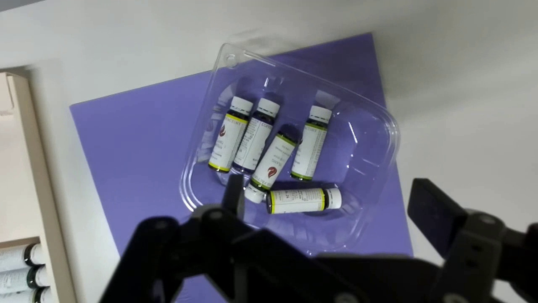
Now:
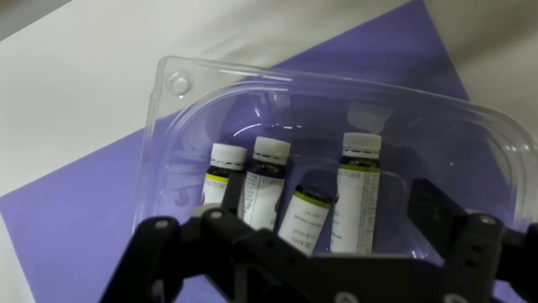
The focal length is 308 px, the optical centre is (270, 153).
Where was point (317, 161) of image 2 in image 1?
[293, 118]
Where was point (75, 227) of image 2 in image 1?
[128, 133]
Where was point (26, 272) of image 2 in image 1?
[88, 157]
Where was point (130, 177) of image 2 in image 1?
[173, 107]
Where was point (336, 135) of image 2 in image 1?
[307, 105]
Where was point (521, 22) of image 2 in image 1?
[417, 63]
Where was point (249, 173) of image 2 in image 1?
[253, 118]
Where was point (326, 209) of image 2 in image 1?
[293, 146]
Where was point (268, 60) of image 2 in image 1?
[275, 51]
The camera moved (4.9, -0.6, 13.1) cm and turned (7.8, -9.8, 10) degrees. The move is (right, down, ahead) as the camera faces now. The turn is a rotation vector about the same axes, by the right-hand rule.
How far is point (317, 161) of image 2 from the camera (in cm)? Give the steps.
Match in image 1: (293, 118)
Lens distortion: small
Without the rotation = (293, 118) rotated by (-7.8, 9.8, -10) degrees = (344, 151)
Disparity in x = 344 − 317 = 27 px
Pixels from centre = 344 − 270 = 74 px
Depth = (focal length × move right − pixels from centre × move ahead) ÷ disparity = (308 × 4.9 − 74 × 13.1) ÷ 27 = (1509.2 − 969.4) ÷ 27 = 539.8 ÷ 27 = 20.0 cm
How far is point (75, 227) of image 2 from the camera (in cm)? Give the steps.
Match in image 1: (128, 133)
Lens distortion: small
Without the rotation = (128, 133) rotated by (-7.8, 9.8, -10) degrees = (189, 194)
Disparity in x = 189 − 75 = 114 px
Pixels from centre = 189 − 270 = -81 px
Depth = (focal length × move right − pixels from centre × move ahead) ÷ disparity = (308 × 4.9 − (-81) × 13.1) ÷ 114 = (1509.2 − (-1061.1)) ÷ 114 = 2570.3 ÷ 114 = 22.5 cm
